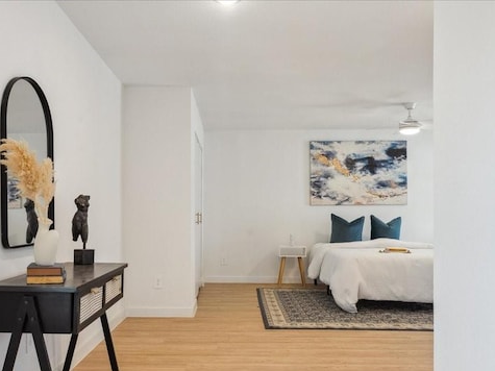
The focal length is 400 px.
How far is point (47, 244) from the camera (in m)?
1.843
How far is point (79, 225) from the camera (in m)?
2.352
